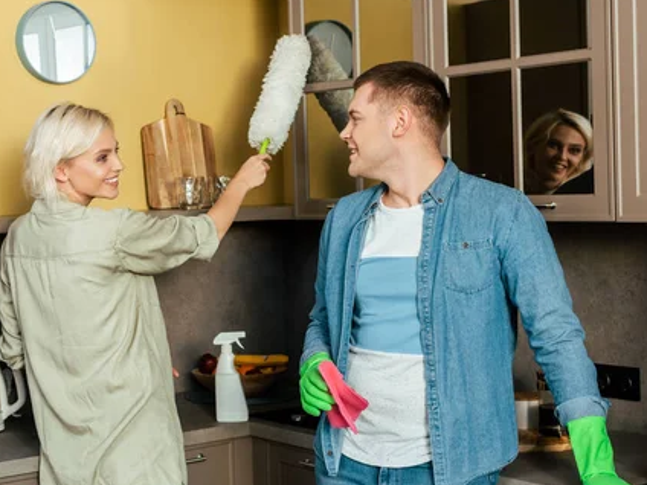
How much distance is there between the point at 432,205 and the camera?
8.49 ft

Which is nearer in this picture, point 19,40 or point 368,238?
point 368,238

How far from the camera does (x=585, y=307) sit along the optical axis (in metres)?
3.36

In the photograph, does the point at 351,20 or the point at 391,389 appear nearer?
the point at 391,389

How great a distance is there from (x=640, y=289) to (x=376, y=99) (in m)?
1.00

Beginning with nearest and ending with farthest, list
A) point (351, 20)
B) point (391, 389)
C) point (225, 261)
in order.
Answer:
point (391, 389)
point (351, 20)
point (225, 261)

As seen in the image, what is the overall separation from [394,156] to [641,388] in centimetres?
105

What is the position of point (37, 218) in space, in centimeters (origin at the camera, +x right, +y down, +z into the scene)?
(-68, -6, 299)

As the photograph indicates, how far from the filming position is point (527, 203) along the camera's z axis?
2.54m

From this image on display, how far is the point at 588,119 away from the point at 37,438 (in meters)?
1.64

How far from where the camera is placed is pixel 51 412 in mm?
3016

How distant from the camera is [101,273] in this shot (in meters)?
2.95

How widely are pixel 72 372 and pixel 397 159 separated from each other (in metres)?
0.96

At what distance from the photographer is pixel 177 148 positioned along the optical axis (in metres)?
3.77

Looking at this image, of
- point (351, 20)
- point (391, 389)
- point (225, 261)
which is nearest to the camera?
point (391, 389)

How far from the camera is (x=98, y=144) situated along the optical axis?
2982 mm

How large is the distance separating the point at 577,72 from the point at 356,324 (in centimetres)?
77

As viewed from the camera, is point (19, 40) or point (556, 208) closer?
point (556, 208)

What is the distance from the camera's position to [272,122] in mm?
3330

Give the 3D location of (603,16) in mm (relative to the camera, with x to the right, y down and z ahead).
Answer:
(614, -497, 2777)

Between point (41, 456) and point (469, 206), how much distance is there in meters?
1.26

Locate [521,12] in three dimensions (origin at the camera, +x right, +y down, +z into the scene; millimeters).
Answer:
(462, -537, 2954)

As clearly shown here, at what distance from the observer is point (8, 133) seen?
359 cm
